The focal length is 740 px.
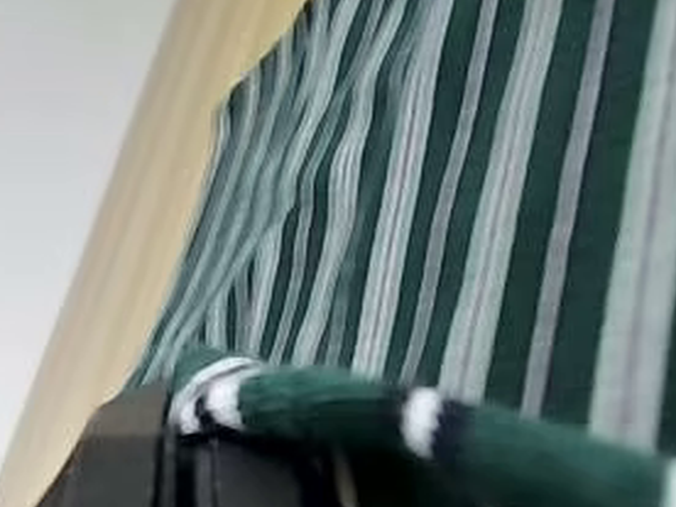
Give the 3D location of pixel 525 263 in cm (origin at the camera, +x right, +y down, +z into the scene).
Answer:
(2.6, 0.2, 11.6)

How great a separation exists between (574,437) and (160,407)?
0.038 m

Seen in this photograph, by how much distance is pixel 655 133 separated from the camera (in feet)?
0.342

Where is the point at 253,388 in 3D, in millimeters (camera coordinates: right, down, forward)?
(-8, 14, 74)

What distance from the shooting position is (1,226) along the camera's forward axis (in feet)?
2.175

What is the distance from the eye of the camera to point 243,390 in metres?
0.073

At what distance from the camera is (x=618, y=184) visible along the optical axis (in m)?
0.106

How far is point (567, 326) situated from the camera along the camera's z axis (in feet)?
0.338

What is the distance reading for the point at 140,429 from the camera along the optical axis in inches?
2.80

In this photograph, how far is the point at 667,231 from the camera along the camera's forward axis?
0.097 metres

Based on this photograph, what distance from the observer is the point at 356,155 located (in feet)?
0.771

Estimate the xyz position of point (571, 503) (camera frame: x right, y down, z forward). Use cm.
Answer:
(1.7, 1.9, 6.1)

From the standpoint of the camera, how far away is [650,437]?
91 millimetres
